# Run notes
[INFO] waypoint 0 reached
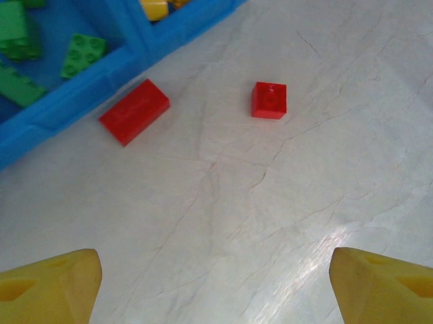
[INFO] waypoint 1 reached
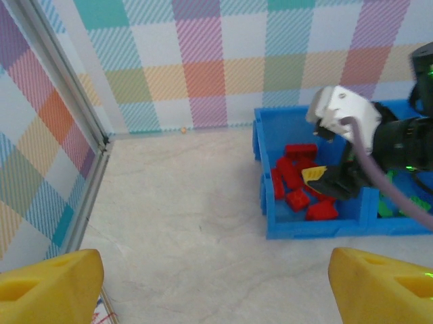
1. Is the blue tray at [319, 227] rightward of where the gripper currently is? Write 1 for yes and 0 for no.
1
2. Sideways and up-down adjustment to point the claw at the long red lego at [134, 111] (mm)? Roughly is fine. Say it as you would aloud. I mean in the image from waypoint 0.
Left: seventy-five millimetres, up: five millimetres.
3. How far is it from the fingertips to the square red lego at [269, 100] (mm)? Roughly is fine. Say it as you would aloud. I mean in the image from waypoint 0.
Two hundred nine millimetres.
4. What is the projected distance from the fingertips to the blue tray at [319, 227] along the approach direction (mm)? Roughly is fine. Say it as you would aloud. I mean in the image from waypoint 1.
Two hundred fifty-four millimetres.
